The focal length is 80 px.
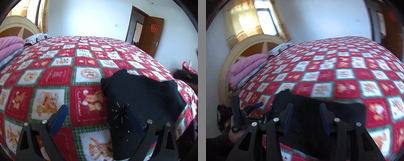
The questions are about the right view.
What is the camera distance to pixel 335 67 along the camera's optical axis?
0.378 m

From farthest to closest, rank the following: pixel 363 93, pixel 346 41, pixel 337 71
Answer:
pixel 346 41, pixel 337 71, pixel 363 93

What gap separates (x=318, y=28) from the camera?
5.745ft

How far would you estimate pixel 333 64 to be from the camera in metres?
0.412

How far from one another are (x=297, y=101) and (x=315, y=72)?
22.3 cm

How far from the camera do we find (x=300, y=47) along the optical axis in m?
0.991

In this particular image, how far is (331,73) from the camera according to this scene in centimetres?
35.0

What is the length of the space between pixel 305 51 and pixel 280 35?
1.396m

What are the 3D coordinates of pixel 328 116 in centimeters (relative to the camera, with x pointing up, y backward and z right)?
(-3.8, -8.4, 2.8)

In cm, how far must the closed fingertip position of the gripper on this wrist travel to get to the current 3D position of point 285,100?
13.1

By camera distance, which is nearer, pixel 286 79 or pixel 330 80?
pixel 330 80

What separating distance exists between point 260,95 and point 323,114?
0.400m

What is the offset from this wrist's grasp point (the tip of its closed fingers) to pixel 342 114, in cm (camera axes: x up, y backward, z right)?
(-3.8, -4.0, 9.3)

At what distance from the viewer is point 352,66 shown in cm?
34.4

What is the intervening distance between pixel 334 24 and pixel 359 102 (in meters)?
2.305

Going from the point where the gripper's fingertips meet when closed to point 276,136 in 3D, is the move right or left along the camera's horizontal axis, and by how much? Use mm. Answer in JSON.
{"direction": "left", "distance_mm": 27}

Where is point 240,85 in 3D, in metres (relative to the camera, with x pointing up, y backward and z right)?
(-0.008, -0.558, -0.662)

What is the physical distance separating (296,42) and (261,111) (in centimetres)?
251.3

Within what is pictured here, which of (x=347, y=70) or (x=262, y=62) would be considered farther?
(x=262, y=62)

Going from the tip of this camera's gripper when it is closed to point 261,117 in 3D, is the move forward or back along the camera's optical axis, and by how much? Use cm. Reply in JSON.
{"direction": "forward", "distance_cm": 4.8}

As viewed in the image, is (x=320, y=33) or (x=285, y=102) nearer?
(x=285, y=102)

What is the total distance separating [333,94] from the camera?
251 mm

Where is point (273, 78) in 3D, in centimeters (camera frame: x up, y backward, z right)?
(4.5, -47.7, -21.8)

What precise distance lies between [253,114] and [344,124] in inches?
15.00

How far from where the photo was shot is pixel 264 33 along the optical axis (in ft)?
3.528

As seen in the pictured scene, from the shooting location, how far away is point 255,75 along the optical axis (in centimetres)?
66.1

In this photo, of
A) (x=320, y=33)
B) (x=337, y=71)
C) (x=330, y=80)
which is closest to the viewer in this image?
(x=330, y=80)
